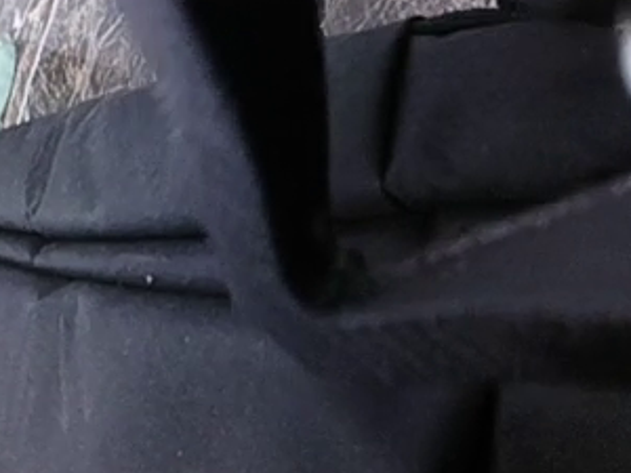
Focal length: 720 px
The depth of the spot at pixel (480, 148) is ten centimetres.
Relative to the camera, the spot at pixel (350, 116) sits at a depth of eleven centimetres.
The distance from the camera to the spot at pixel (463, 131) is ten centimetres.
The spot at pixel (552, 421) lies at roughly nine centimetres from the camera.
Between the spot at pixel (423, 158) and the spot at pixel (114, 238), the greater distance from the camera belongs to the spot at pixel (114, 238).
